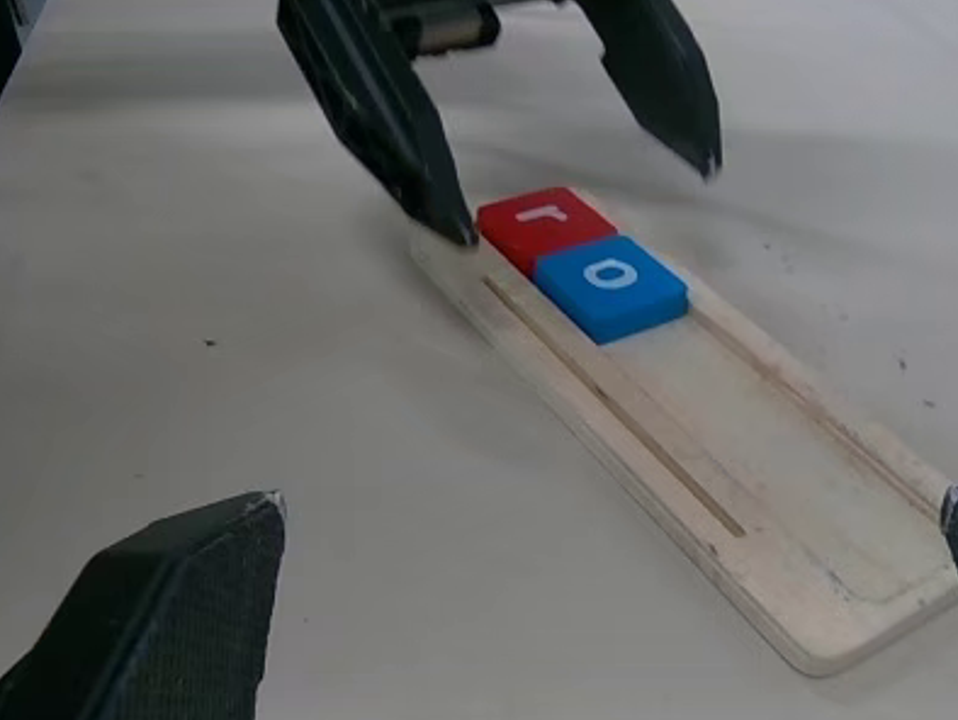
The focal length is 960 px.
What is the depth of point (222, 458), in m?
0.208
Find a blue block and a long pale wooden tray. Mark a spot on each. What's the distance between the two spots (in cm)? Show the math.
Blue block: pixel (604, 285), depth ≈ 24.7 cm
Long pale wooden tray: pixel (798, 504), depth ≈ 20.6 cm
Difference across the image ≈ 6.5 cm
Depth difference = 24.7 - 20.6 = 4.1 cm
Straight-line distance = √(difference across the image² + depth difference²) = √(6.5² + 4.1²) = 7.7 cm
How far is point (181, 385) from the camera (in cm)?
22.6
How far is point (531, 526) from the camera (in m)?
0.198
